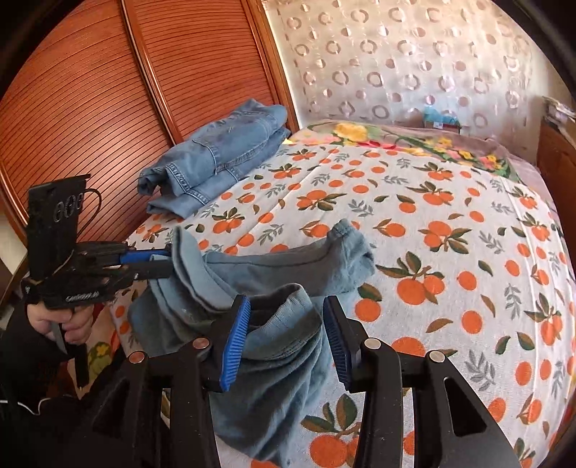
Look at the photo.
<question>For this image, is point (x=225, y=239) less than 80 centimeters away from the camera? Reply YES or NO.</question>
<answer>YES.</answer>
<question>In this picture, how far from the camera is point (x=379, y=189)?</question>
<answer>Approximately 30.1 centimeters.</answer>
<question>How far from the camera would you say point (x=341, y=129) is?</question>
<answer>Approximately 113.2 centimeters.</answer>
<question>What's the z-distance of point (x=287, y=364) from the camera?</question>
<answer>Approximately 13.8 centimeters.</answer>
